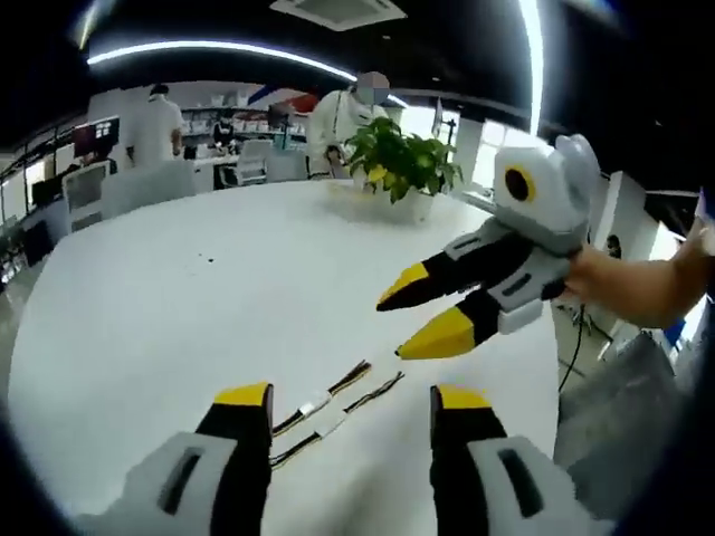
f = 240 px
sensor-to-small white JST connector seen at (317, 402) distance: 18.9 centimeters.
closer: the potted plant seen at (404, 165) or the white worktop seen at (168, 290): The white worktop.
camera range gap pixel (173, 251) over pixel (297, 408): 18.2 centimeters.
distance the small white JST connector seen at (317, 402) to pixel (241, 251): 33.4 centimeters.
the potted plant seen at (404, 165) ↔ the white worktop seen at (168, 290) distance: 64.7 centimeters.
